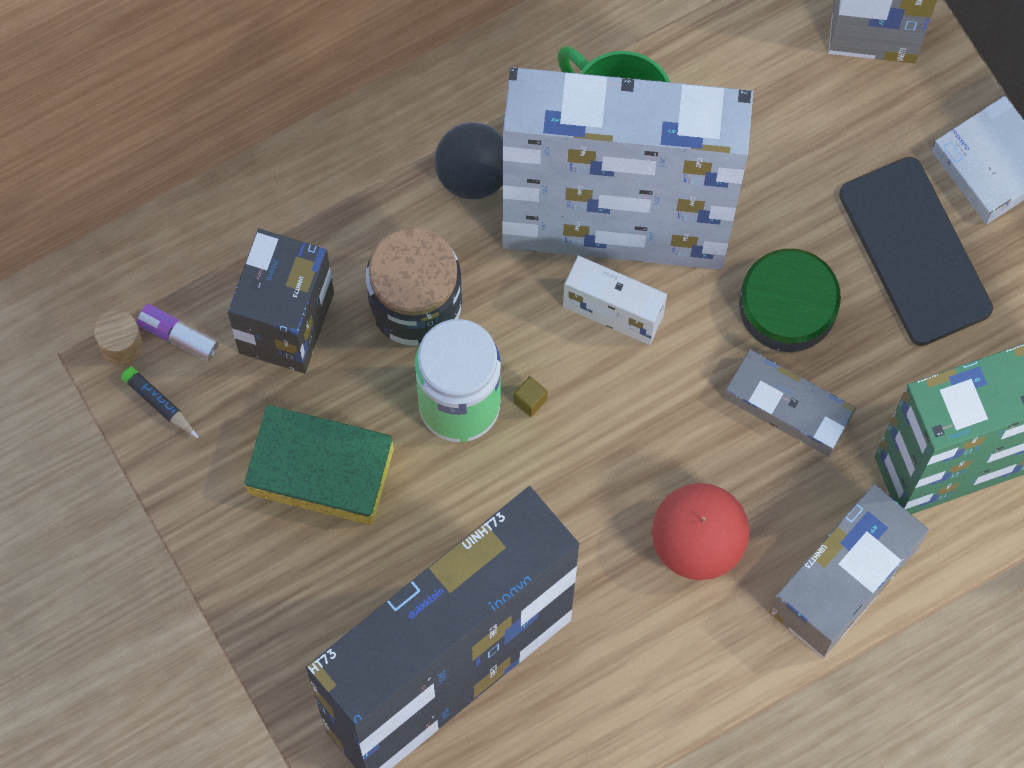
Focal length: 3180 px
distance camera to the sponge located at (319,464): 2.66 metres
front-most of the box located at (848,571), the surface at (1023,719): the box located at (848,571)
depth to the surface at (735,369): 2.73 metres
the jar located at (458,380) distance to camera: 2.57 metres
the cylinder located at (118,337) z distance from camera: 2.69 metres
